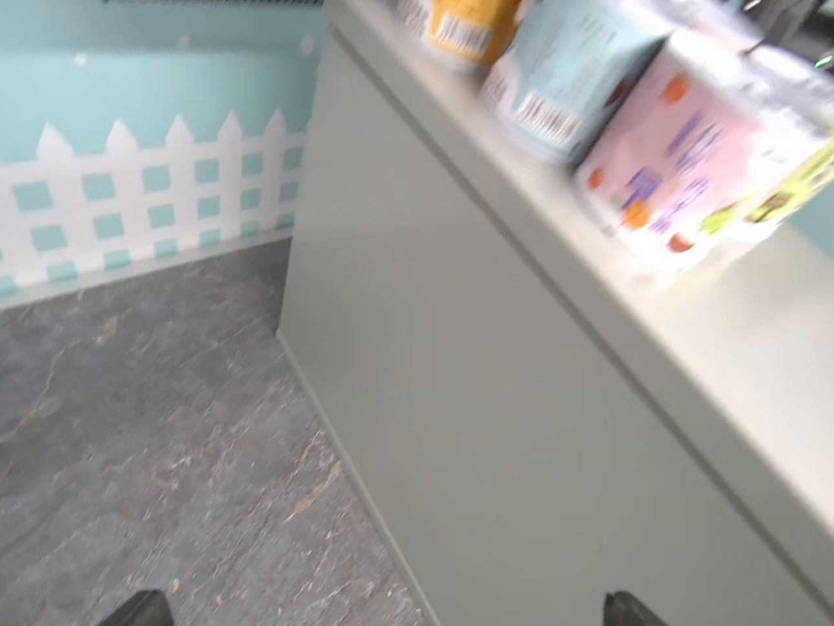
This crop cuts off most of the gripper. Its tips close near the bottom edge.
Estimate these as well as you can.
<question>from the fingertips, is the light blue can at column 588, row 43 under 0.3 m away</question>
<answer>yes</answer>
